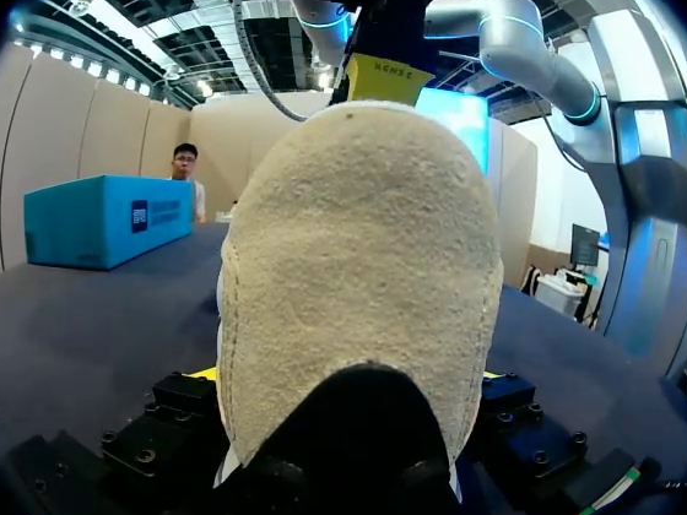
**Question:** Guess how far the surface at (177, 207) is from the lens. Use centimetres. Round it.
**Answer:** 51 cm

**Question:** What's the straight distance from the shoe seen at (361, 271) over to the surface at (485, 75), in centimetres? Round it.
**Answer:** 482 cm

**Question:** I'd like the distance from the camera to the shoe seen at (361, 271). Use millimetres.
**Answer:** 50 mm

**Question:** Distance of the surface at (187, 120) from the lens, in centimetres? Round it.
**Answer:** 218 cm

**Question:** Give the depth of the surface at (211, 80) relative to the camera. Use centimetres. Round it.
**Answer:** 421 cm

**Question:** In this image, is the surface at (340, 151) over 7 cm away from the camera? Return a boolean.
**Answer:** false

